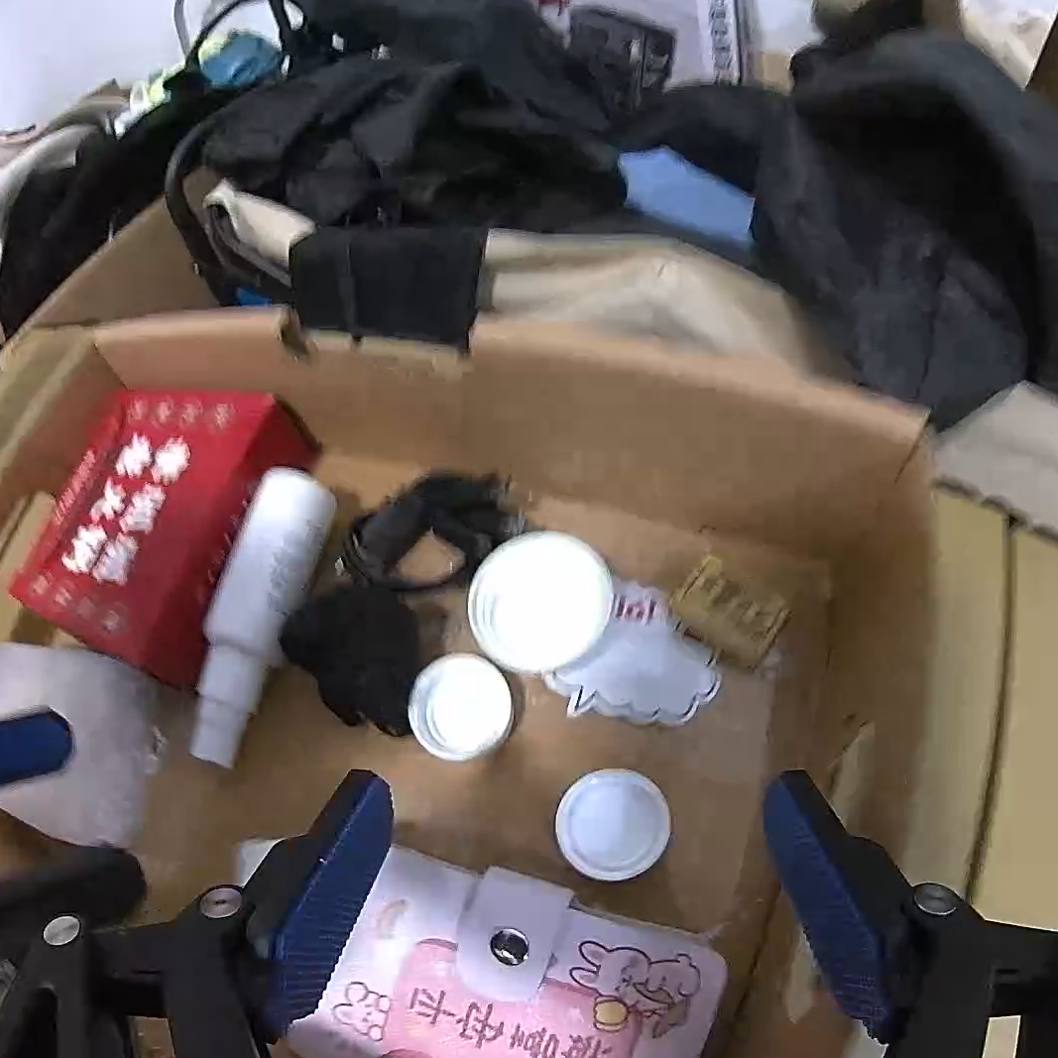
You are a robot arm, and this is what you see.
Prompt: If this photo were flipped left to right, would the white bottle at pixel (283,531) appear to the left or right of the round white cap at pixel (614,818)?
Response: right

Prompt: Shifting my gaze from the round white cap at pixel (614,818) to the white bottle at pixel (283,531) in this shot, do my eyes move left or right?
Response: left

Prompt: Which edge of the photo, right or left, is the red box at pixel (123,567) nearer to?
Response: left

